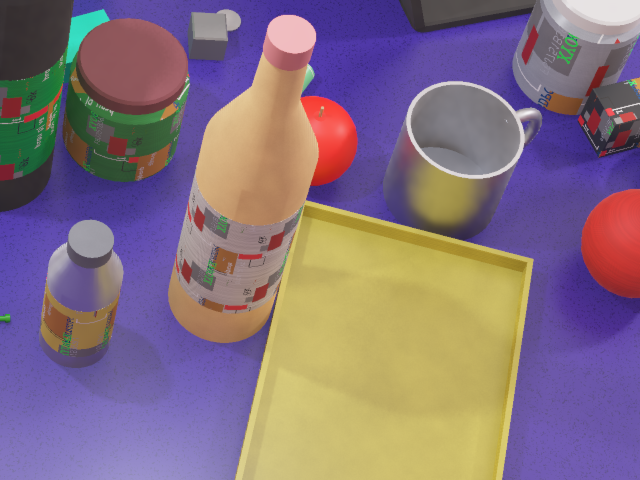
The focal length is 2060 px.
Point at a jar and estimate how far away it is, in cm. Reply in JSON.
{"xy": [125, 100], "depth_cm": 145.1}
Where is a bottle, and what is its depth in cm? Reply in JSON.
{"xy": [247, 195], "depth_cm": 132.0}
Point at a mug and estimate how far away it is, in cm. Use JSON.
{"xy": [457, 144], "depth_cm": 159.3}
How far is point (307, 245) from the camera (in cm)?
152.6
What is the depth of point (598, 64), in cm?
158.8
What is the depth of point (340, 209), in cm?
153.2
